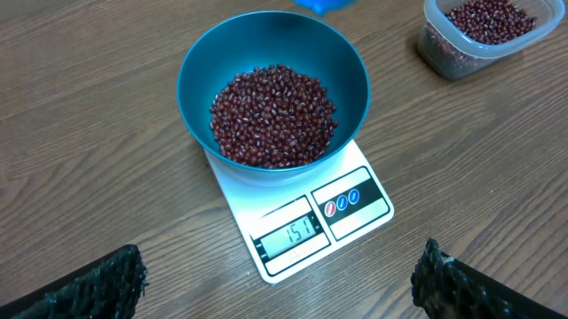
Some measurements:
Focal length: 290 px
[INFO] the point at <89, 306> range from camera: 0.072 meters
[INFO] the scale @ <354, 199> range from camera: 0.299 meters
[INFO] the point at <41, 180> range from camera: 0.312 meters
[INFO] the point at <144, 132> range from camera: 0.339 meters
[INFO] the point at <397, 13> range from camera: 0.431 meters
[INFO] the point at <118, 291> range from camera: 0.083 meters
